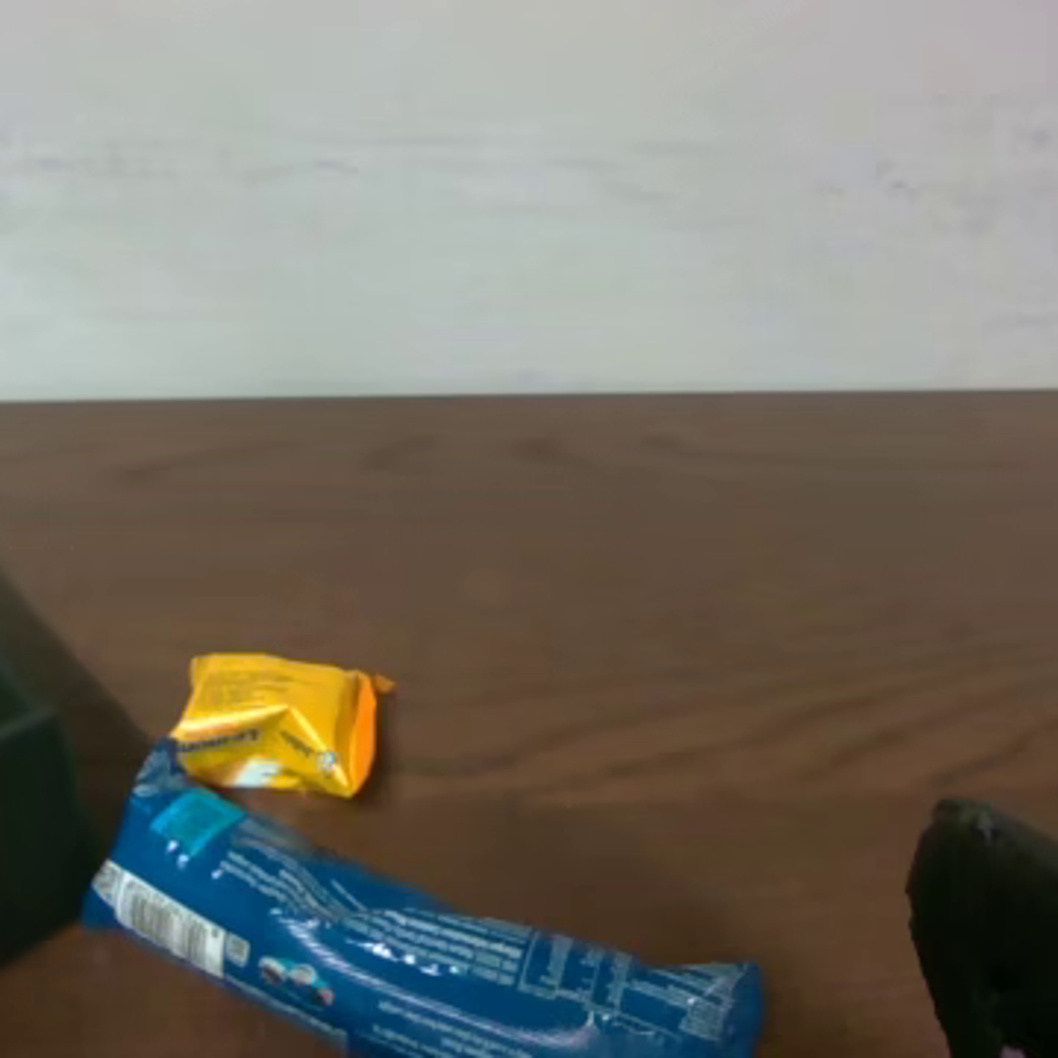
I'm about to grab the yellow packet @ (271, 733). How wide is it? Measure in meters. The yellow packet @ (271, 733) is roughly 0.041 m across.
